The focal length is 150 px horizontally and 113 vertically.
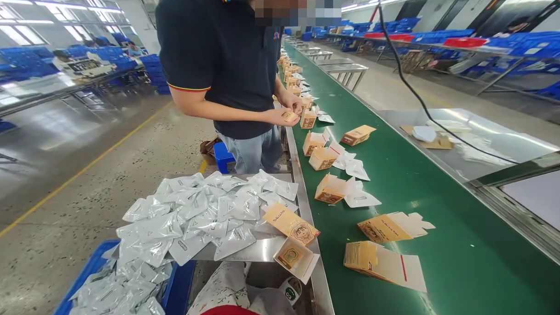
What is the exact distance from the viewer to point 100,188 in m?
1.43

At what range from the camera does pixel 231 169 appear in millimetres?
1615

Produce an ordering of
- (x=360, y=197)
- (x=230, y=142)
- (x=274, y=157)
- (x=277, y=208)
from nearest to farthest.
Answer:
(x=277, y=208)
(x=360, y=197)
(x=230, y=142)
(x=274, y=157)

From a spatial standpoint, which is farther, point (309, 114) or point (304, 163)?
point (309, 114)

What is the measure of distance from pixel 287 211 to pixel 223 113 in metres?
0.47

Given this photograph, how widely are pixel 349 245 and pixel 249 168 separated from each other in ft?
2.13

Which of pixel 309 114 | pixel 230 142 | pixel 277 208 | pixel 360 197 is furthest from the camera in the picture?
pixel 309 114

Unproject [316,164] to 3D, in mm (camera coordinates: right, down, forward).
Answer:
(160, 44, 684)

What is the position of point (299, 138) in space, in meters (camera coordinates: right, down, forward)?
(0.133, -0.178, 1.063)

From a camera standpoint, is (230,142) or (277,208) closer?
(277,208)

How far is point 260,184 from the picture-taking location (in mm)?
586

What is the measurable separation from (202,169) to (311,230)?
155.6 centimetres

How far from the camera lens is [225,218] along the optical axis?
45.4cm

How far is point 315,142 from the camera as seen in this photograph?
0.69 meters

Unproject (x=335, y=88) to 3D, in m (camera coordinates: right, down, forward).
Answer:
(0.534, -0.908, 1.535)

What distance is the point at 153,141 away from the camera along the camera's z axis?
2.03m

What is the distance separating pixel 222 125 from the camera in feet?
2.04

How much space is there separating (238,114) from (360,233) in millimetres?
703

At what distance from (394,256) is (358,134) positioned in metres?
0.68

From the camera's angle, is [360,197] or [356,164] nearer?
[360,197]

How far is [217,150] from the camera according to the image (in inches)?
48.12

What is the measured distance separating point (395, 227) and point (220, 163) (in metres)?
1.09

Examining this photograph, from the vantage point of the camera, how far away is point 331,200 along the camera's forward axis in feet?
1.83
